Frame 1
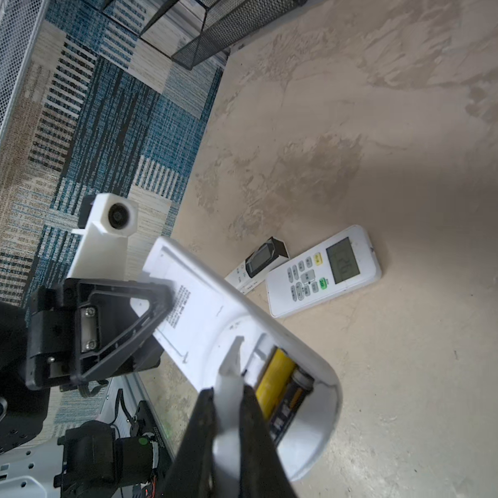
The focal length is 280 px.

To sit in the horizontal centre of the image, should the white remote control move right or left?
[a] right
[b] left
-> [b] left
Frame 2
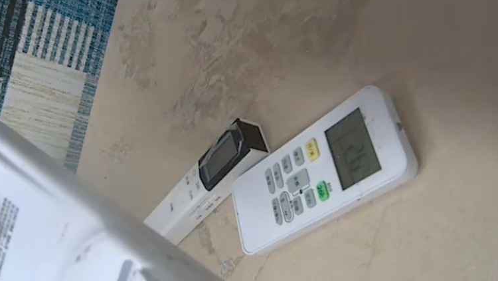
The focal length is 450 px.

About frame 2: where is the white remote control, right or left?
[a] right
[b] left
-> [a] right
